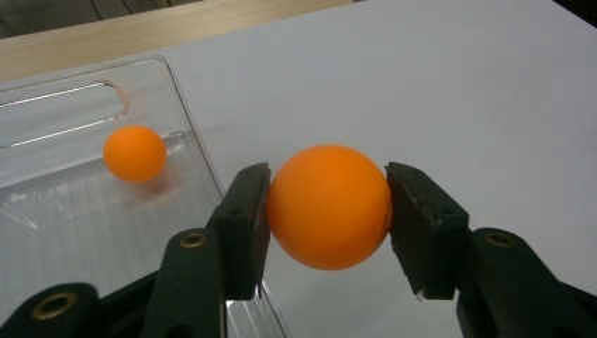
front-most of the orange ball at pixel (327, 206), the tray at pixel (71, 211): the orange ball
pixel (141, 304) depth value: 0.066 meters
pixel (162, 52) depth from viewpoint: 0.306 meters
